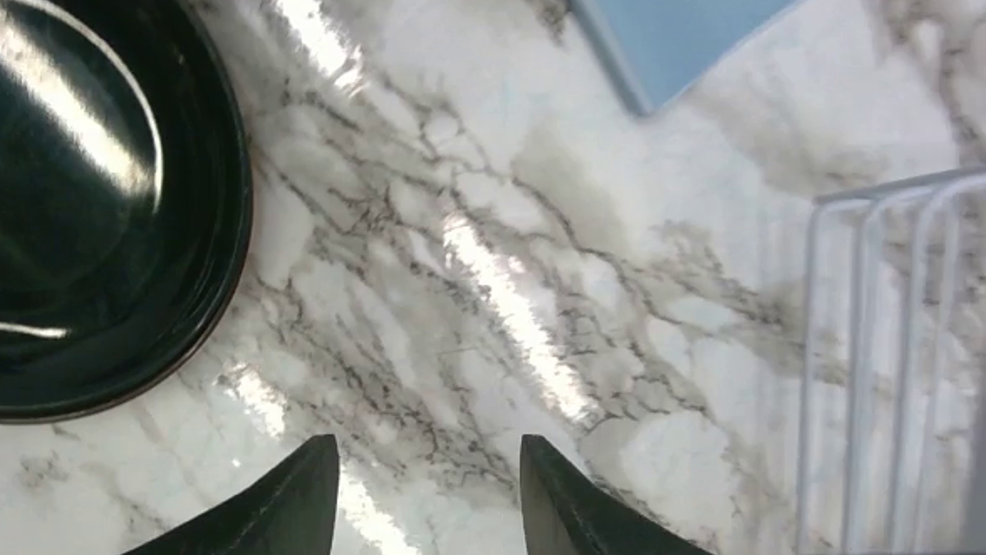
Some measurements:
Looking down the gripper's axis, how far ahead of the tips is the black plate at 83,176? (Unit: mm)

roughly 93 mm

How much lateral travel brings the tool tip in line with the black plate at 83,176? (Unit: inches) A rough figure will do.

left: 4 in

